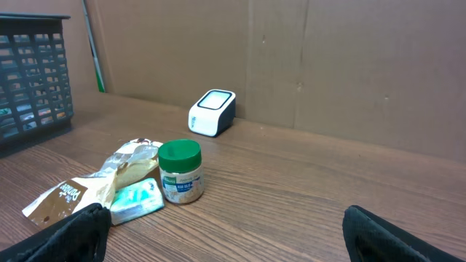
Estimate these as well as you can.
### Estimate how far the jar at <180, 172> sits to the left or right of the gripper tips.
Left 76 millimetres.

### Still short of the jar at <180, 172> after the jaws advance 290 millimetres straight ahead? Return a boolean.
False

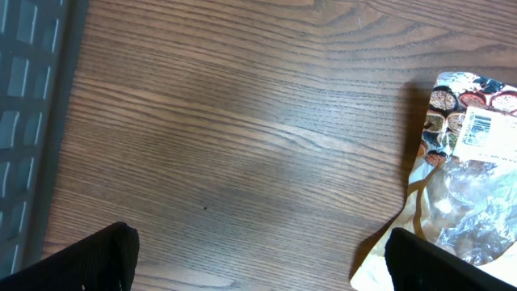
### Estimate how far the brown snack pouch at <456, 178> sits to the left or right of the gripper tips.
Right 171 millimetres.

### Still short of the brown snack pouch at <456, 178> after the jaws advance 50 millimetres straight ahead? Return a boolean.
True

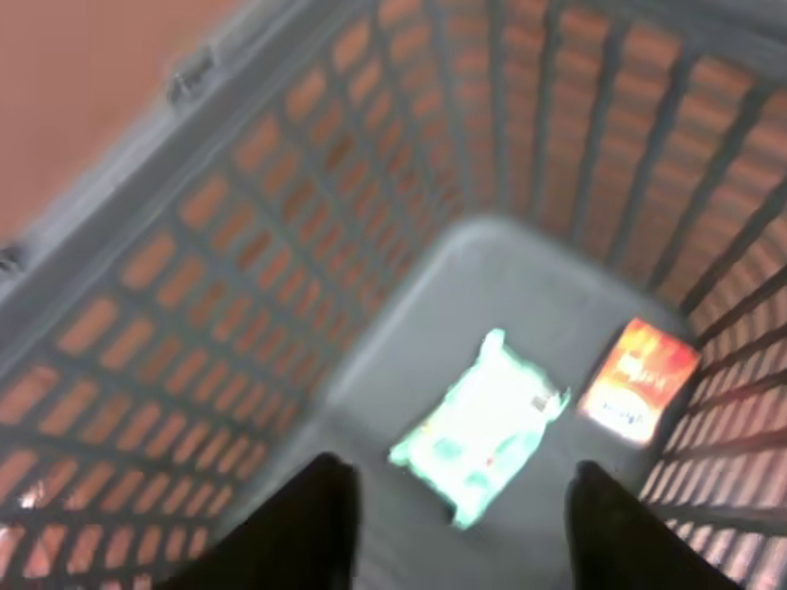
### Estimate how far the light teal packet at <479, 430> sits to the left or right of the gripper tips.
Right 14 millimetres.

### Still short of the orange packet at <638, 377> after the jaws advance 300 millimetres straight ahead? Return a boolean.
False

